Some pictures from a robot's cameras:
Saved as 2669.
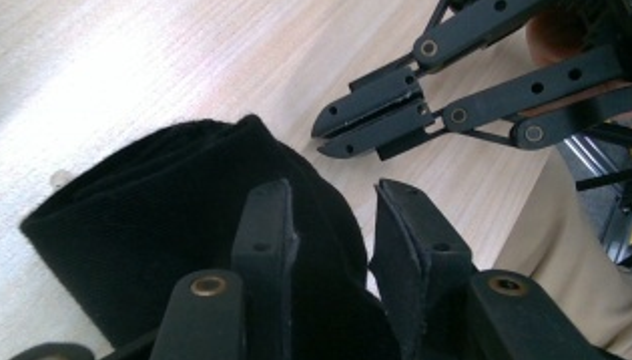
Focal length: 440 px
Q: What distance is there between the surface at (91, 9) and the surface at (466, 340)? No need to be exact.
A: About 15 centimeters.
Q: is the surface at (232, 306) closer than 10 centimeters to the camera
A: Yes.
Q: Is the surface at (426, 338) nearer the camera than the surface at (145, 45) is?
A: Yes.
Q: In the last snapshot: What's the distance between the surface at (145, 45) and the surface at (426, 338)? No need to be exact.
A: About 13 centimeters.
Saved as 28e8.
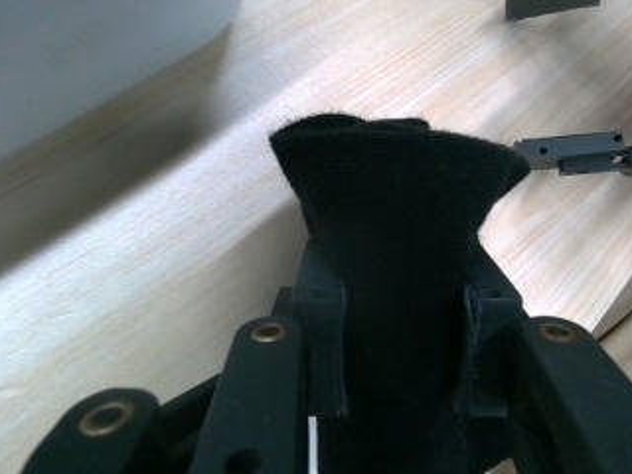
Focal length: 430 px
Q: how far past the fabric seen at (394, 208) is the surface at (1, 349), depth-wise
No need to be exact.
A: About 5 centimeters.
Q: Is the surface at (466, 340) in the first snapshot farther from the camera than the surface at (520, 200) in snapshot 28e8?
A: No.
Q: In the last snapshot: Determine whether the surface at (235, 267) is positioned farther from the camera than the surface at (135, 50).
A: Yes.
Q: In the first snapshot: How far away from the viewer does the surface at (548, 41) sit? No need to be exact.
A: About 17 centimeters.
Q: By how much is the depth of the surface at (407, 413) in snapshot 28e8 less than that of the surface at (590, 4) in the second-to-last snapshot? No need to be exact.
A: 6 centimeters.
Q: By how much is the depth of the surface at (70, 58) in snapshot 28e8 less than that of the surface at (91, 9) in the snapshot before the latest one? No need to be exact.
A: 5 centimeters.
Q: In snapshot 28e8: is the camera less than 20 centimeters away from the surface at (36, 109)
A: Yes.
